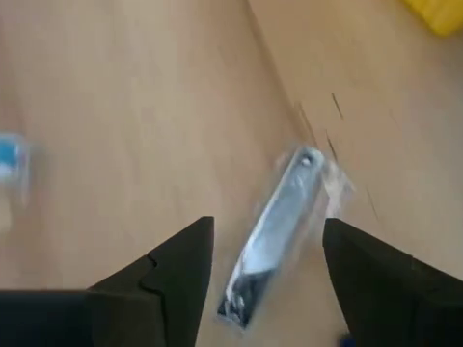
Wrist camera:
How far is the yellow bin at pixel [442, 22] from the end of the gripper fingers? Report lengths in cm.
12.2
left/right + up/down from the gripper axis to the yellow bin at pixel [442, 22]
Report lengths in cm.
right by 7.9, then up by 7.1
